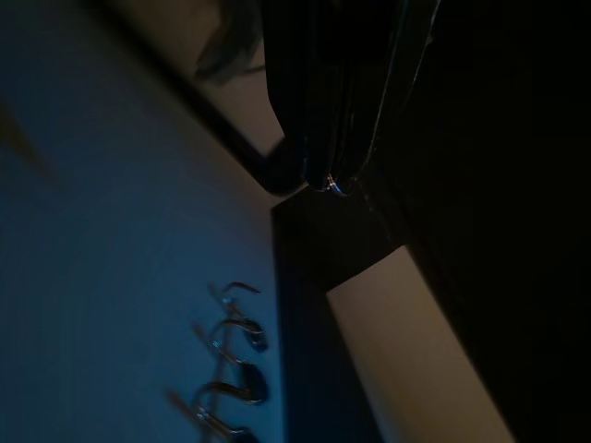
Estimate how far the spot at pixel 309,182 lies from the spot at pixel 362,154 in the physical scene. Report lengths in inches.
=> 0.7 inches
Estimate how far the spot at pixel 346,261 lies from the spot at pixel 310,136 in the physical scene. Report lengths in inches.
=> 27.5 inches
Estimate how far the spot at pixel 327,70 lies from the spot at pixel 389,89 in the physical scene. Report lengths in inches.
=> 0.5 inches
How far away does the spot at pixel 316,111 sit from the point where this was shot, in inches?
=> 3.0 inches
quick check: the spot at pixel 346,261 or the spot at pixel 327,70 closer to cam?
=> the spot at pixel 327,70
